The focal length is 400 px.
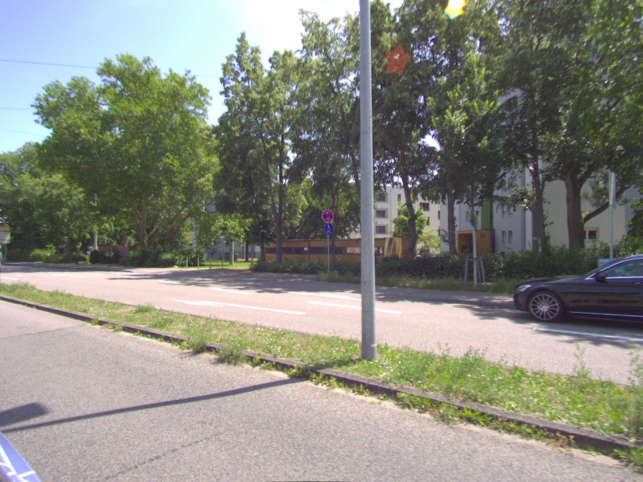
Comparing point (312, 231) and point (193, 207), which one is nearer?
point (193, 207)

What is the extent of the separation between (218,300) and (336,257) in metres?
16.5

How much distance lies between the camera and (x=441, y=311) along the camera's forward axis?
33.4ft

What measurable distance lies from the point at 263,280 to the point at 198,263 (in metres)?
17.0

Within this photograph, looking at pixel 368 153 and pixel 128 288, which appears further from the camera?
pixel 128 288

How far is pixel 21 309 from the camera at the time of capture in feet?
33.6

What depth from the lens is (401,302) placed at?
12.2 m

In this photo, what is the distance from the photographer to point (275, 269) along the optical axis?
1035 inches

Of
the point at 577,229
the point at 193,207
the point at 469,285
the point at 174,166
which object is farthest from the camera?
the point at 193,207

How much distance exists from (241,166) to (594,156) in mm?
18977

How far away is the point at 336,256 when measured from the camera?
27810mm

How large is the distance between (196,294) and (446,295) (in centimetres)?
884

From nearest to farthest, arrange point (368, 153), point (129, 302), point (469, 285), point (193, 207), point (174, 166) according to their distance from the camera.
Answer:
point (368, 153) < point (129, 302) < point (469, 285) < point (174, 166) < point (193, 207)

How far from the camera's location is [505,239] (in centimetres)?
4289

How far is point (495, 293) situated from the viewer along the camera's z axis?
45.7 ft

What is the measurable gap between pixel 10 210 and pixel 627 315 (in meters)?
64.6

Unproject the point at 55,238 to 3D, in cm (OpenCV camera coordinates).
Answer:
(-3523, -34, 5226)

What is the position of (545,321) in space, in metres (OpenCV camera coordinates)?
(4.83, 1.69, 8.79)

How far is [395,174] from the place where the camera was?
2146 cm

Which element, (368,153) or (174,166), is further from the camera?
(174,166)

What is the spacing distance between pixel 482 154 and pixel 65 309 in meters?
12.9

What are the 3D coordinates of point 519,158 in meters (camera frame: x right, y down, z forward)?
(8.24, -3.32, 16.84)

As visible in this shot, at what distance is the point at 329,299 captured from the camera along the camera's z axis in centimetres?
1308
